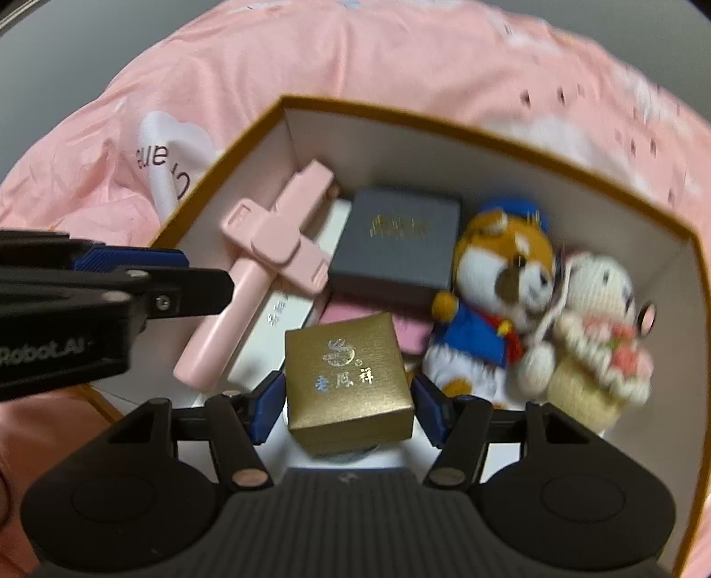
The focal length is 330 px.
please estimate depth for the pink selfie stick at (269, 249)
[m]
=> 0.189 m
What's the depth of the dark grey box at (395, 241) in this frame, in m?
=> 0.198 m
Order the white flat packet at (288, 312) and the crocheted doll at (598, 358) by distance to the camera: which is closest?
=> the crocheted doll
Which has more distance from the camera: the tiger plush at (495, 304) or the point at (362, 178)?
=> the point at (362, 178)
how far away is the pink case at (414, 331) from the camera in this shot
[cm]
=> 20.7 cm
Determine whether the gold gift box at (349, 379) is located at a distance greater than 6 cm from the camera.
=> yes
